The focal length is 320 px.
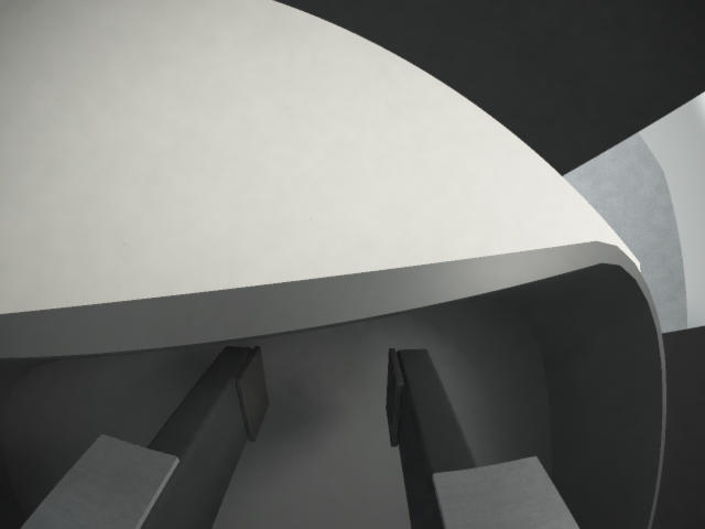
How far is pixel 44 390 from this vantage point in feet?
0.24

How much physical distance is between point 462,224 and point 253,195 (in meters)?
0.10

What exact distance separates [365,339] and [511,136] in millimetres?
184

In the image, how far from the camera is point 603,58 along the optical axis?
0.24 metres

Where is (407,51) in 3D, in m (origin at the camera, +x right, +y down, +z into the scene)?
(0.076, -0.296, 0.365)

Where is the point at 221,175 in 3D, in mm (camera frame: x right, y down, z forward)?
(-56, -38, 123)

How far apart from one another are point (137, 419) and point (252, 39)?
0.20m

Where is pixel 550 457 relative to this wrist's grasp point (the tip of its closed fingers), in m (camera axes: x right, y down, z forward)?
(0.129, 0.081, 0.043)

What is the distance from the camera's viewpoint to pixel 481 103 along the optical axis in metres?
0.40

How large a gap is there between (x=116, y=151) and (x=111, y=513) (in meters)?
0.14

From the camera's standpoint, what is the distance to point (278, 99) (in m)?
0.14

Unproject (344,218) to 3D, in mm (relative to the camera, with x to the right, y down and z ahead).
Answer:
(-4, -20, 137)

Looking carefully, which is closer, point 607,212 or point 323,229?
point 323,229

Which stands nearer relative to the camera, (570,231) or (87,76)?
(87,76)

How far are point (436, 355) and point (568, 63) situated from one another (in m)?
0.40

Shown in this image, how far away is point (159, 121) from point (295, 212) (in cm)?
8.2

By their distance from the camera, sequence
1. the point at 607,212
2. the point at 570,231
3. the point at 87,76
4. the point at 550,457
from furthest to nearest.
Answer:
the point at 607,212 → the point at 570,231 → the point at 550,457 → the point at 87,76

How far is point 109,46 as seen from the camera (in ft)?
0.38

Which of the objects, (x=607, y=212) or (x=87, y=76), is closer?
(x=87, y=76)

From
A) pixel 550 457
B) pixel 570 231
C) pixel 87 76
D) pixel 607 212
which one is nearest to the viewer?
pixel 87 76

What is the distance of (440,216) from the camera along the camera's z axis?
155 millimetres

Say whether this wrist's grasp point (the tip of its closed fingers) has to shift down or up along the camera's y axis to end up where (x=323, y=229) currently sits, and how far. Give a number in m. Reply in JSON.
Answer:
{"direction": "up", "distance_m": 0.052}

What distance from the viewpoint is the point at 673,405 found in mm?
271

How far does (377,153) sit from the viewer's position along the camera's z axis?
0.15m

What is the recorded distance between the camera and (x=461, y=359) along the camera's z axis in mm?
135

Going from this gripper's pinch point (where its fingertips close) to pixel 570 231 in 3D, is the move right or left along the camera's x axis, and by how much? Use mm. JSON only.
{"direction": "right", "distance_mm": 171}

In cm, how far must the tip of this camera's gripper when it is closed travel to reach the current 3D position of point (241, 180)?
8.7
